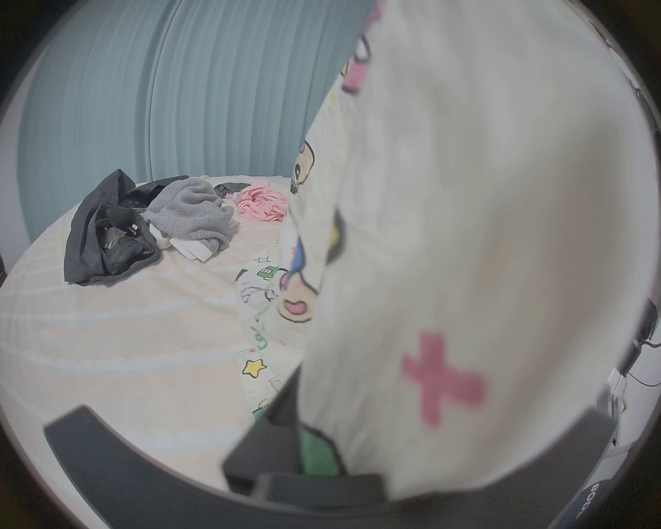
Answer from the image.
What's the distance between the spot at [209, 160] and the spot at [177, 362] (centimetres)? Tell me briefly.
145.4 cm or so.

depth from camera for the spot at [228, 280]
I need it in centimetres. Tell me briefly.
Estimated at 23.4 cm.

Tell me if the spot at [177, 362] is beyond 30 cm from the camera. Write 1 for yes and 0 for no.
0

How far do you reckon the spot at [261, 387] is from the spot at [271, 218] (centimetres)? Tell me briefly.
38.7 cm

Check if the spot at [271, 218] is closer to camera than the spot at [209, 160]. Write 1 for yes and 0 for no.
1

For the spot at [261, 387] and the spot at [190, 191], which is farther from the camera? Tell me briefly.
Farther: the spot at [190, 191]

How far back from the lens is the spot at [290, 152] (centimetres)? Answer in a sentence.
I'd say 132.1 cm.

Give an estimate of the distance between the spot at [190, 191] and the spot at [228, 280]. I need it in centimetres. Tell me briefly.
21.9 cm

